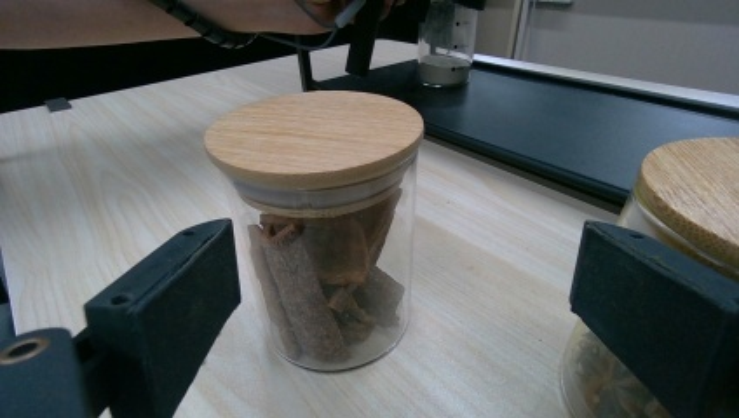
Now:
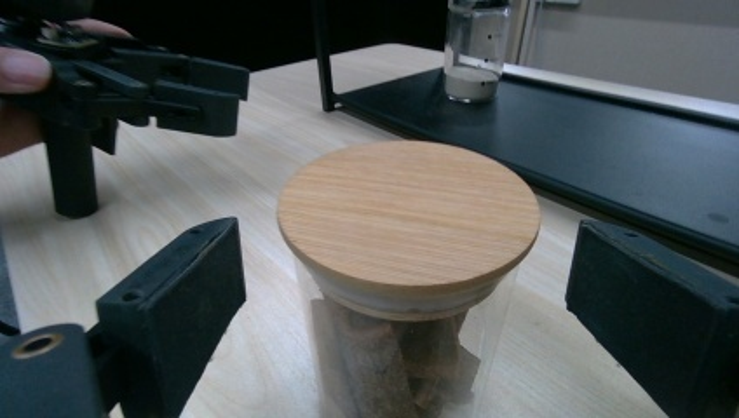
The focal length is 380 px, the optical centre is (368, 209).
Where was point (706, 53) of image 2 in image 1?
[697, 50]
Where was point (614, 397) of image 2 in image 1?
[527, 324]
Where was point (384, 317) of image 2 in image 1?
[286, 215]
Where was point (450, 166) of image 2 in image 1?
[363, 105]
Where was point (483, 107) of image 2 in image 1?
[455, 91]
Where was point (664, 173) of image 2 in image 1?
[612, 144]
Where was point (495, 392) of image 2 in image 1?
[421, 320]
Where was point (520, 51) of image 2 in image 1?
[515, 47]
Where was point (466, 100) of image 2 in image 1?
[438, 85]
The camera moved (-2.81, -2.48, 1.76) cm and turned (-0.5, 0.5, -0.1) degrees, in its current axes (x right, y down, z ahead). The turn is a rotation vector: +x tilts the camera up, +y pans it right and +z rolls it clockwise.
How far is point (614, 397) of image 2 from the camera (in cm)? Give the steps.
In image 1: (527, 324)
Lens distortion: small
Without the rotation = (527, 324) rotated by (0.5, -0.5, 0.1) degrees = (523, 320)
Shift in x = 523 − 614 = -91 px
Pixels from centre = 523 − 368 = 155 px
Depth = (focal length × move right − pixels from centre × move ahead) / shift = (380 × (-2.81) − 155 × 1.76) / (-91) = (-1067.8 − 272.8) / (-91) = -1340.6 / (-91) = 14.7 cm
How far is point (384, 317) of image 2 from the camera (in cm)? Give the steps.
In image 1: (286, 215)
Lens distortion: small
Without the rotation = (286, 215) rotated by (0.5, -0.5, 0.1) degrees = (283, 212)
Shift in y = 212 − 317 = -105 px
Pixels from centre = 212 − 209 = 3 px
Depth = (focal length × move down − pixels from centre × move ahead) / shift = (380 × (-2.48) − 3 × 1.76) / (-105) = (-942.4 − 5.28) / (-105) = -947.68 / (-105) = 9.0 cm
